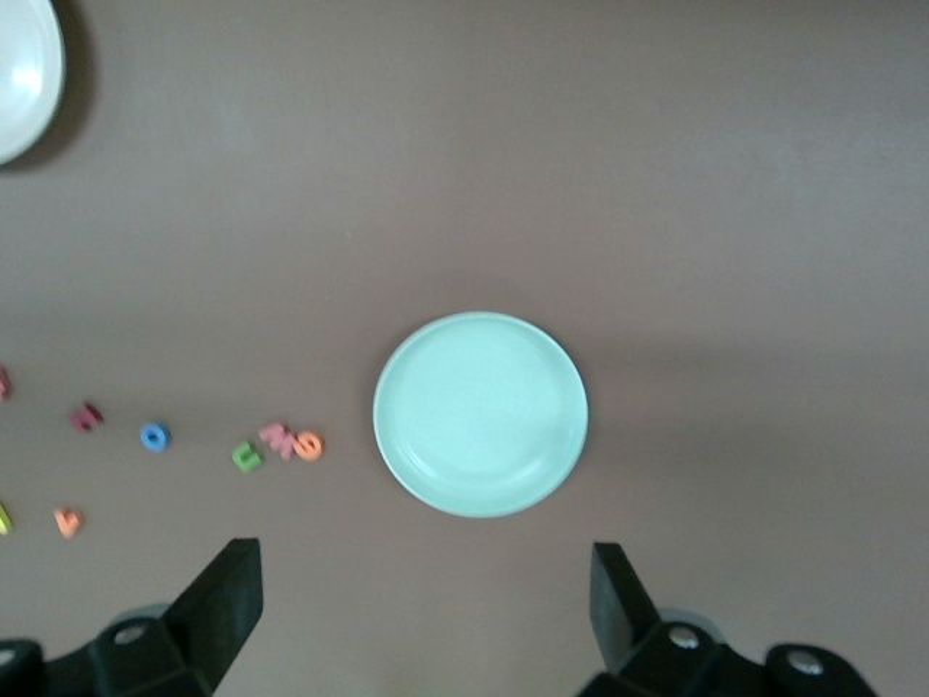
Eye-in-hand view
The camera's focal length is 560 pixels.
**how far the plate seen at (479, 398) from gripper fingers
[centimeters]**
about 37.4 cm

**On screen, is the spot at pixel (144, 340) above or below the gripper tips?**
above

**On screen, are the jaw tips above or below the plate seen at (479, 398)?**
below

